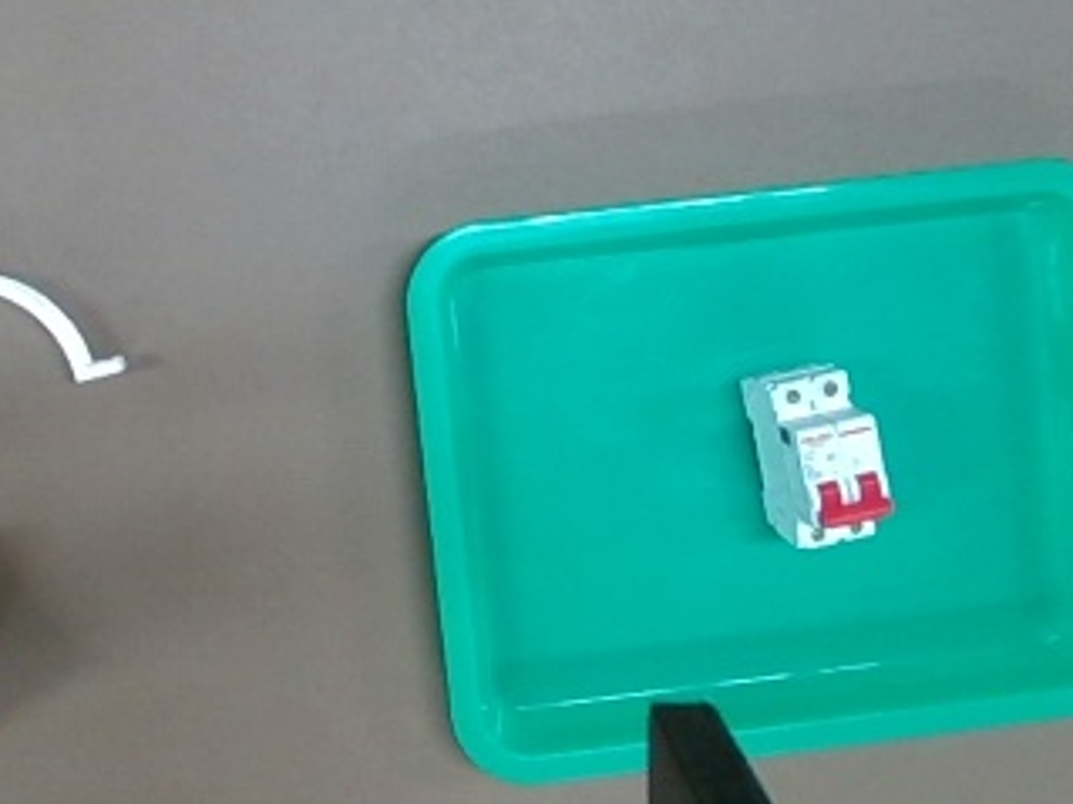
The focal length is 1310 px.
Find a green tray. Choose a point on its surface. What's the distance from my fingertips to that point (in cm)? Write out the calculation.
Where the fingertips would meet: pixel (265, 731), depth ~ 16.4 cm
Green tray: pixel (617, 573), depth ~ 62.8 cm
Ahead = object depth - fingertip depth = 62.8 - 16.4 = 46.4 cm
Right of the fingertips ~ 13.9 cm
Down from the fingertips ~ 9.3 cm
Distance = sqrt(ahead**2 + right**2 + down**2) = sqrt(46.4**2 + 13.9**2 + 9.3**2) = 49.3 cm
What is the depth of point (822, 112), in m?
0.62
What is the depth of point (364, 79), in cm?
61.0
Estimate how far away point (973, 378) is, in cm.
62.6
